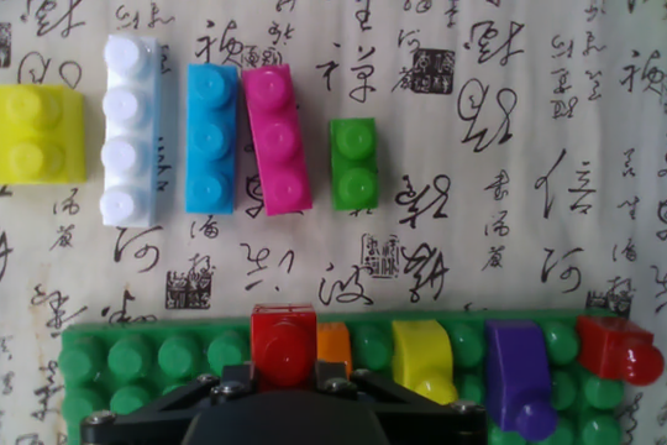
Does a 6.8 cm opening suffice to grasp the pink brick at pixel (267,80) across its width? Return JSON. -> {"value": true}
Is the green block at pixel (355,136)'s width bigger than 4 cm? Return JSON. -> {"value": false}
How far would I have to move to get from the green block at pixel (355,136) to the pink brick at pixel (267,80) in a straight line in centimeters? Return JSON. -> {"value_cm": 6.7}
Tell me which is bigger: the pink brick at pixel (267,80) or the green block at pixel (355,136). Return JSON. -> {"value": "pink brick"}
